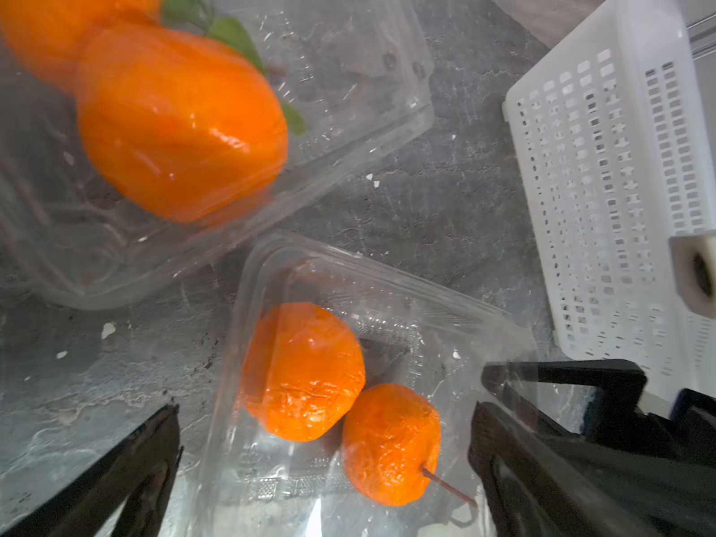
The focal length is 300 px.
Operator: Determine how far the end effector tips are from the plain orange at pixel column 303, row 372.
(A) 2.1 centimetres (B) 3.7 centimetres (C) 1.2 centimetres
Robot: B
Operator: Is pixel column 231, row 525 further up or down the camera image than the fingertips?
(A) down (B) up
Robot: A
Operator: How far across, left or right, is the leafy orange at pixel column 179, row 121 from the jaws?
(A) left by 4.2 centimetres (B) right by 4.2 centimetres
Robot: A
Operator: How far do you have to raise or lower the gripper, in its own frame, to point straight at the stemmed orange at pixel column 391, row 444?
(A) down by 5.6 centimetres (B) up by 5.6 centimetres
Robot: A
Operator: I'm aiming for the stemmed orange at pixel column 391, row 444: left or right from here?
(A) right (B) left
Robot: A
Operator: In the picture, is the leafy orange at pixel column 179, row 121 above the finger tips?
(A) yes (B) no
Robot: A
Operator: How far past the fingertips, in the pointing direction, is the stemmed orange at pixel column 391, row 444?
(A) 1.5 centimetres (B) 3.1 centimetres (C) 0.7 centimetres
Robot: B
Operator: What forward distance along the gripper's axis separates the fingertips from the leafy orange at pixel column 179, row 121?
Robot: 3.0 centimetres
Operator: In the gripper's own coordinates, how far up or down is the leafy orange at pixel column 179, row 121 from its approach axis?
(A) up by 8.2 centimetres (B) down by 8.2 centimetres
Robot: A
